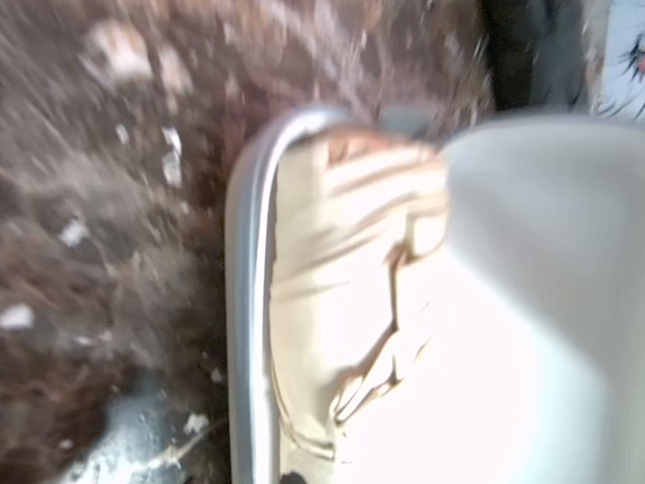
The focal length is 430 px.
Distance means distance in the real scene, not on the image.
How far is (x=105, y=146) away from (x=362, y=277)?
6.8cm

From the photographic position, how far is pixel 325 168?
108 mm

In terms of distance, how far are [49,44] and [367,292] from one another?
8.8 centimetres

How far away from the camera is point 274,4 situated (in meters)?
0.133

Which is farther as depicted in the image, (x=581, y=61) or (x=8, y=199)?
(x=581, y=61)

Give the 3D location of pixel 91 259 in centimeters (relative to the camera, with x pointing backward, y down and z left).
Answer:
(-9.0, 0.4, 5.3)

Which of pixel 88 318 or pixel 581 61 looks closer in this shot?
pixel 88 318

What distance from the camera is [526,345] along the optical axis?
16.6 cm

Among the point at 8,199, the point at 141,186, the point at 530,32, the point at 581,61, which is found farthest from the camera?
the point at 581,61

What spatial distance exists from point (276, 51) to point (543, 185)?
0.311 feet

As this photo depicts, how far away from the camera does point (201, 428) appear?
0.391ft

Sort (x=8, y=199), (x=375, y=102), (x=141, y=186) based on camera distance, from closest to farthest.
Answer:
1. (x=8, y=199)
2. (x=141, y=186)
3. (x=375, y=102)

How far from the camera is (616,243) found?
0.153 metres

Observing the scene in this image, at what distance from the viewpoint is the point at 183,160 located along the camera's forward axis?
109 mm

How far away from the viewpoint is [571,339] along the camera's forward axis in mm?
162

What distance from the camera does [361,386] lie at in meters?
0.109

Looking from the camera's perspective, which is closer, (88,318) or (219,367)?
(88,318)

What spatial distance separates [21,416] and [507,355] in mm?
155

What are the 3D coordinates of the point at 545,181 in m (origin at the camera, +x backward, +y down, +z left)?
(-0.155, -0.018, -0.069)

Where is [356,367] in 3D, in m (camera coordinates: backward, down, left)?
(-0.110, 0.029, -0.007)

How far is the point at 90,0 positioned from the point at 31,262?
0.055 meters

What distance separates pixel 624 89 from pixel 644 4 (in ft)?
0.346

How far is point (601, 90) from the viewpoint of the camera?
681 millimetres
